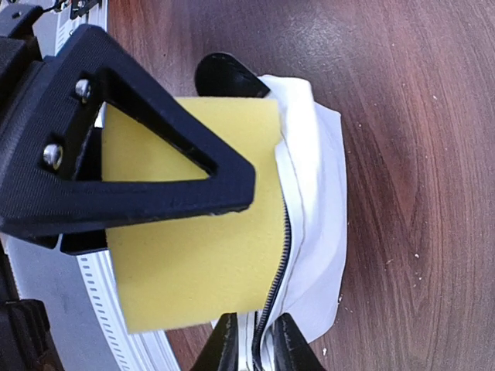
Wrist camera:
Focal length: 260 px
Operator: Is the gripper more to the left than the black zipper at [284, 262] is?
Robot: yes
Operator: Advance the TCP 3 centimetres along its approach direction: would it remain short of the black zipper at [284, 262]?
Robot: no
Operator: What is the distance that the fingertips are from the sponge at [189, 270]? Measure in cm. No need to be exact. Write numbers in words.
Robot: three centimetres
